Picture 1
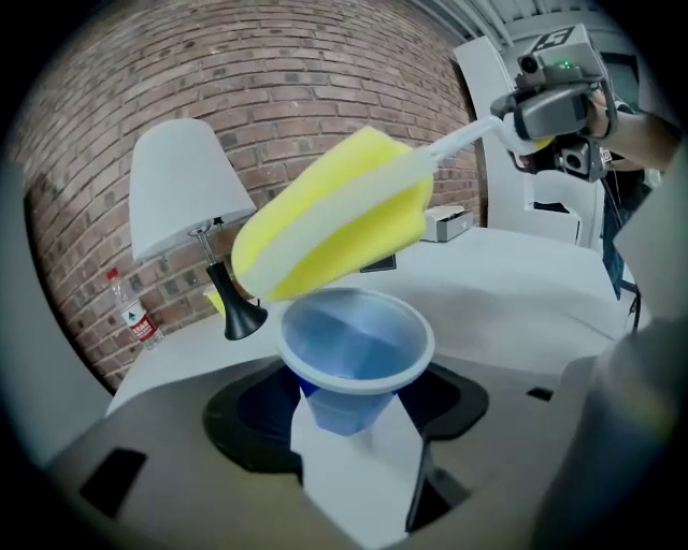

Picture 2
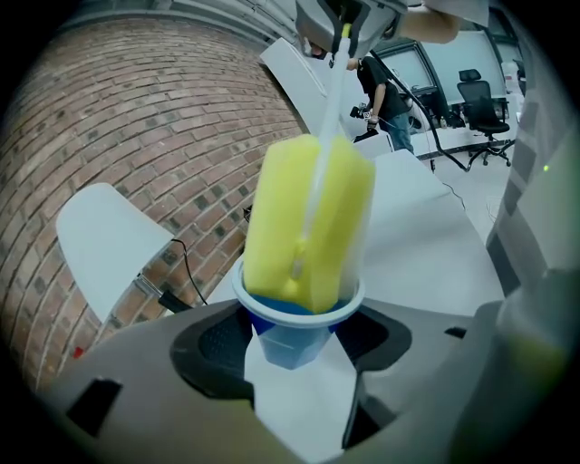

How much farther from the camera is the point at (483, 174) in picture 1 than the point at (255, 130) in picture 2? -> 19.8 centimeters
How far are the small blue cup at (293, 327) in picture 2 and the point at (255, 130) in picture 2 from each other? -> 86.3 centimeters
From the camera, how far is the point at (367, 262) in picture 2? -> 20.4 centimeters
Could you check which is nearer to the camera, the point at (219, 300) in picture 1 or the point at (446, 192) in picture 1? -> the point at (219, 300) in picture 1
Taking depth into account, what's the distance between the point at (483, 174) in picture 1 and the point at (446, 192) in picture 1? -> 59.4 centimeters
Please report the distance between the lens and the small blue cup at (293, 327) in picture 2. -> 4.5 centimeters
